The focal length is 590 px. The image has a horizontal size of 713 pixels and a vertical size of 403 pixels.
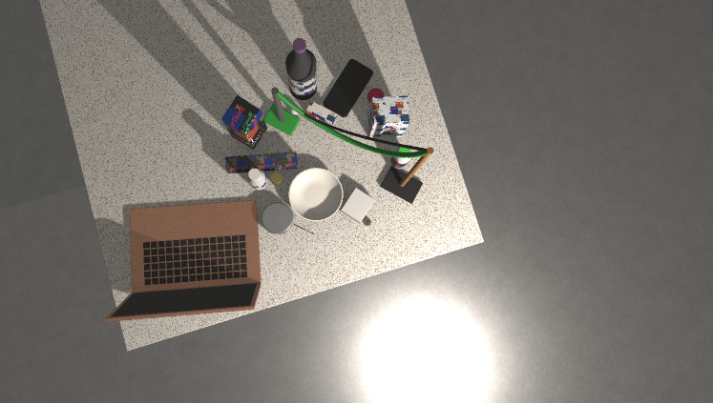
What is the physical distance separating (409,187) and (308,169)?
0.912 ft

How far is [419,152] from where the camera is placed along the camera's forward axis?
1.241 meters

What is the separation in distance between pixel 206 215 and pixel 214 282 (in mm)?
177

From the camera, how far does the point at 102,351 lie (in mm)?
2158

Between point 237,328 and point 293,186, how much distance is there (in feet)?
2.765

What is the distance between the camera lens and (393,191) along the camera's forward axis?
160.8 centimetres

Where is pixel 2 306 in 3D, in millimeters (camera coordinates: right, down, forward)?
(-1280, 380, 2158)

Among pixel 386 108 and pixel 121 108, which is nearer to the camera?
pixel 386 108

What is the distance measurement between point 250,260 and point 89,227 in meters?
0.969

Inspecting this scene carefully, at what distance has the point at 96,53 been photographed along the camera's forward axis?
5.329 feet

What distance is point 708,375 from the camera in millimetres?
2280

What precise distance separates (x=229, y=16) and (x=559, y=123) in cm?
139.1

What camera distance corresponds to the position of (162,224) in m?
1.562

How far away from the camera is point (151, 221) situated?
5.121 ft

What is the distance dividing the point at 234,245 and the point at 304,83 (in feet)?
1.510

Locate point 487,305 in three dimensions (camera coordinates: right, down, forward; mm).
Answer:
(499, 397, 2265)

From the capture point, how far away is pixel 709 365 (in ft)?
7.500

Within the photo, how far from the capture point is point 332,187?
5.263ft

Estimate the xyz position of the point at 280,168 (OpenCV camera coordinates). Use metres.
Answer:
(-0.204, -0.089, 1.587)
